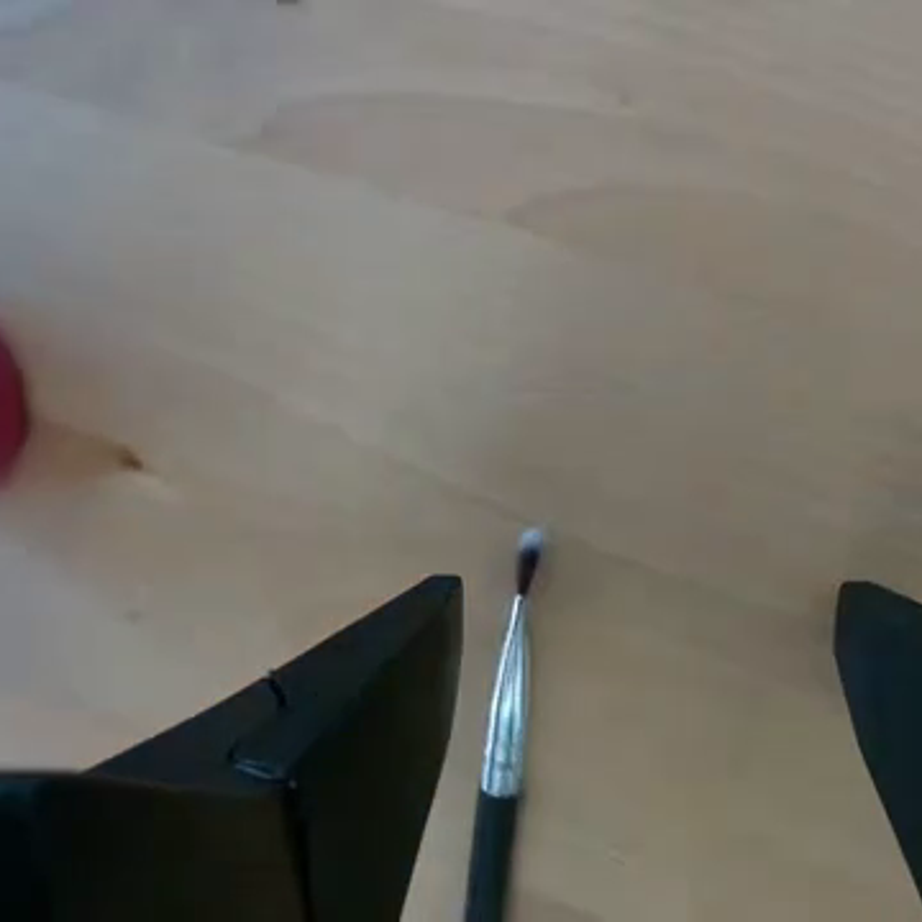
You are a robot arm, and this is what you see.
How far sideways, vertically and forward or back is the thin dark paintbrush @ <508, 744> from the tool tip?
Move 1.9 centimetres left, 2.4 centimetres down and 0.3 centimetres forward.
